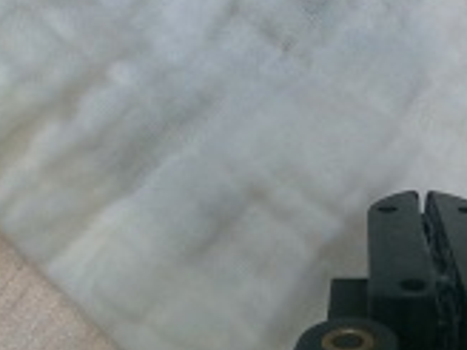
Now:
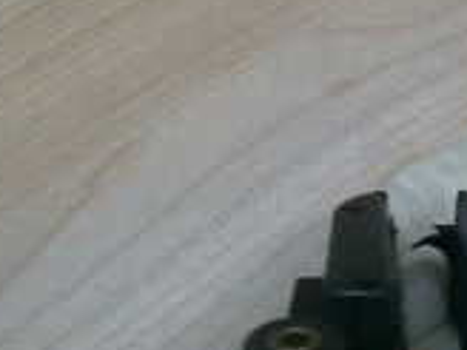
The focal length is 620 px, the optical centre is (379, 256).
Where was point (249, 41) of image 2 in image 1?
out of view
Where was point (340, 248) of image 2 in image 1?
on the gripper
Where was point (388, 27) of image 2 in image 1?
out of view
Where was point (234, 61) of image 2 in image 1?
out of view
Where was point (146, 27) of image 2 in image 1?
out of view
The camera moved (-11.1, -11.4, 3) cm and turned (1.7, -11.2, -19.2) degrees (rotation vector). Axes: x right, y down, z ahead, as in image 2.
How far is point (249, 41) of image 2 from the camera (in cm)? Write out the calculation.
In image 1: out of view, so can't triangulate
Depth by eye ≈ 12.7 cm
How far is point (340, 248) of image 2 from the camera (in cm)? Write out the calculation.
In image 1: it moves with the camera, so can't triangulate
Depth by eye ≈ 8.7 cm
